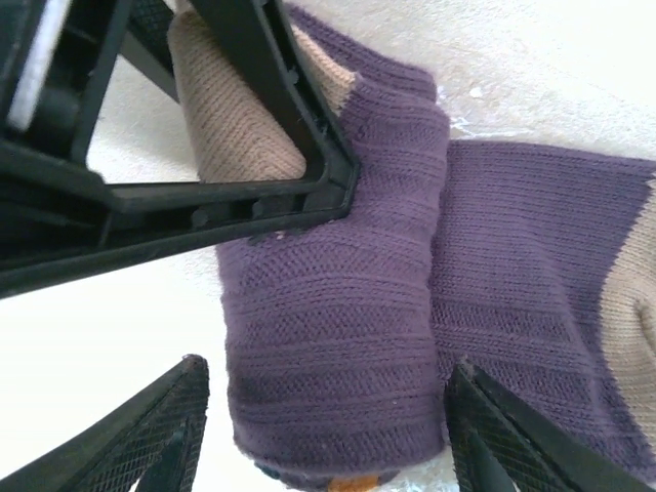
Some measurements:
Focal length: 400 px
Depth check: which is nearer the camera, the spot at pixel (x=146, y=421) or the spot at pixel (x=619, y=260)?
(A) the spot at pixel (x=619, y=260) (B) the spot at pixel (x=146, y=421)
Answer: B
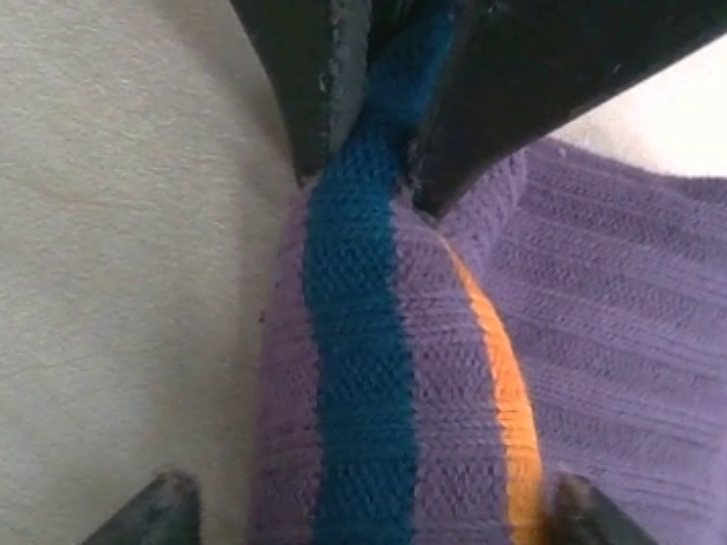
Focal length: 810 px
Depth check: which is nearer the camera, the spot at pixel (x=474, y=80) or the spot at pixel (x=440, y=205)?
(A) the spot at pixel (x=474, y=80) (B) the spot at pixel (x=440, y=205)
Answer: A
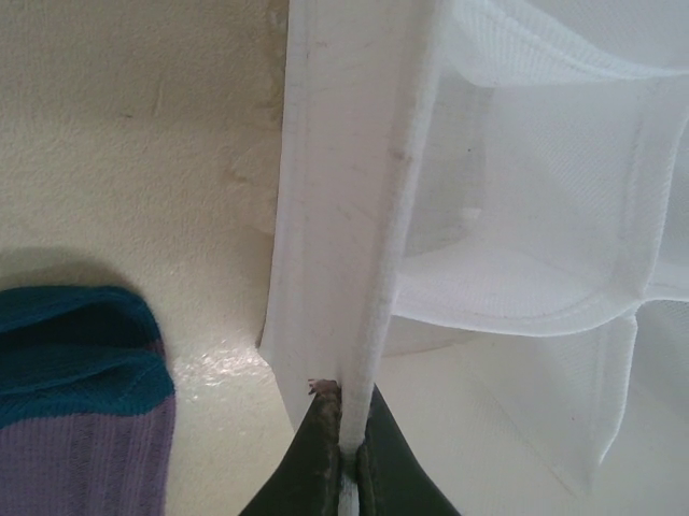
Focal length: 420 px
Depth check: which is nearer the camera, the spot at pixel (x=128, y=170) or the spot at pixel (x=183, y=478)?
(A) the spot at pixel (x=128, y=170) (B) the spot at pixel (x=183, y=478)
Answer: A
